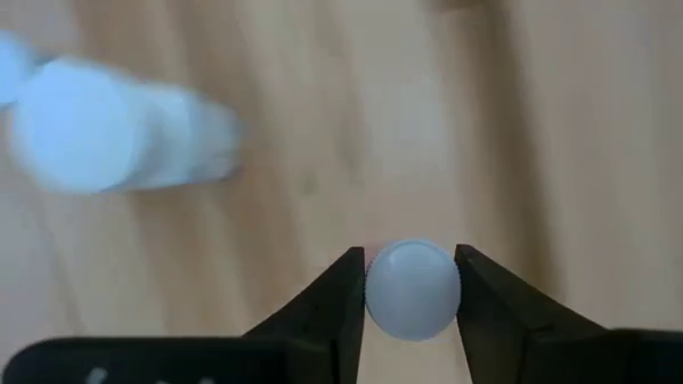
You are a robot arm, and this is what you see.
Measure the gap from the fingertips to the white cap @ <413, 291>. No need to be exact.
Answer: Around 2 cm
